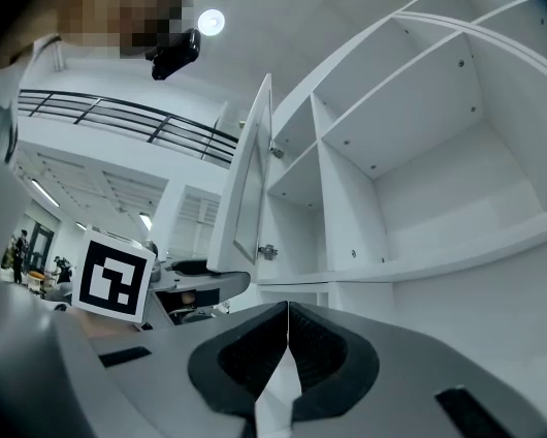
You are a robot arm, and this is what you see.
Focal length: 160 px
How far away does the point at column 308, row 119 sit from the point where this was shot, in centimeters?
58.1 cm
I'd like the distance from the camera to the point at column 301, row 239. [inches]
22.3 in
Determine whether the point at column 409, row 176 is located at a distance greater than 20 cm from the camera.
yes
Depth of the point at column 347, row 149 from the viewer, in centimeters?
35.1 cm
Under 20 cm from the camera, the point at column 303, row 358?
yes
